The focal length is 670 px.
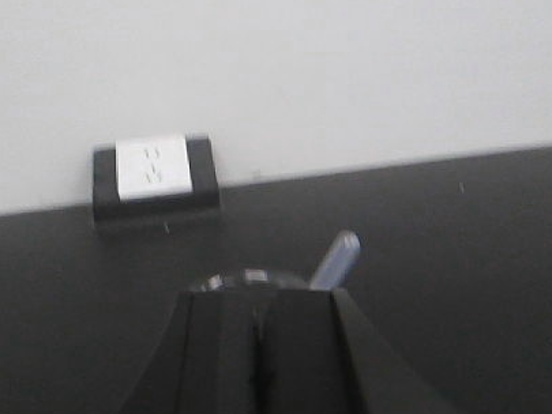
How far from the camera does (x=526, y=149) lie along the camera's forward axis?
3.071 ft

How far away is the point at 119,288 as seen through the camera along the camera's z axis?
620mm

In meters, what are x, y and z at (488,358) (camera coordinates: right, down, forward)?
(0.144, 0.103, 0.472)

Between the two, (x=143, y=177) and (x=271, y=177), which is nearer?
(x=143, y=177)

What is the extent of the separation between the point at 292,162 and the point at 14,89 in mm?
364

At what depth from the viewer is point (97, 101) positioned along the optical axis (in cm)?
83.4

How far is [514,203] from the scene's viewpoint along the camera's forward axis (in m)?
0.740

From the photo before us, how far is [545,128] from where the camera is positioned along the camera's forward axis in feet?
3.105

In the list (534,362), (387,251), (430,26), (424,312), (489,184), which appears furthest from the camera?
(430,26)

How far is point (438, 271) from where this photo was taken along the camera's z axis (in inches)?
23.66

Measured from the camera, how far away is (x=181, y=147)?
842 mm

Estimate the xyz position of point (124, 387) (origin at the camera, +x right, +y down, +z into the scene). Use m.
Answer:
(-0.104, 0.125, 0.474)

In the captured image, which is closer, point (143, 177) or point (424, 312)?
point (424, 312)

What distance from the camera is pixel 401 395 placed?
8.7cm

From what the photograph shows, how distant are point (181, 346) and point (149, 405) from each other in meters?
0.015

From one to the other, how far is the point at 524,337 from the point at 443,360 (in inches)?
2.64

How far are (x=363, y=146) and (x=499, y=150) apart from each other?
19.3 centimetres

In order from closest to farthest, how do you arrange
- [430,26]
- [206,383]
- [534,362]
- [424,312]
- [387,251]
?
1. [206,383]
2. [534,362]
3. [424,312]
4. [387,251]
5. [430,26]

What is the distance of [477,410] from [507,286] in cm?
17.0

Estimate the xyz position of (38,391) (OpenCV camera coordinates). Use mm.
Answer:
(-164, 128, 476)

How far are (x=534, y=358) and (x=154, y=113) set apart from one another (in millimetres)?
550

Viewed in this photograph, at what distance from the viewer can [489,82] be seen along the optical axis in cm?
91.1

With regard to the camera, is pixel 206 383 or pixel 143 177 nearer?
pixel 206 383
